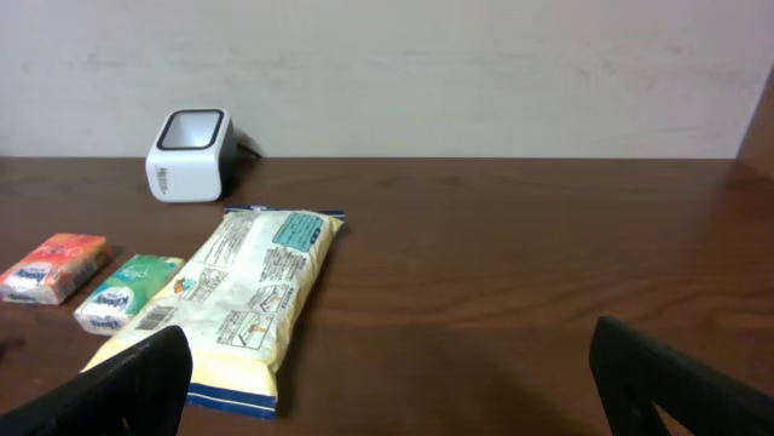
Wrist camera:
Question: Is a small rightward camera yaw a good way to centre the white barcode scanner?
Answer: no

Question: Of the right or left border of the picture, which does the white barcode scanner sit nearer to?
Answer: left

Question: Suppose the image is cut down the middle and the two halves trade places. Would the part of the long white snack bag @ [232, 298] then sit in the right-hand half?
Answer: yes

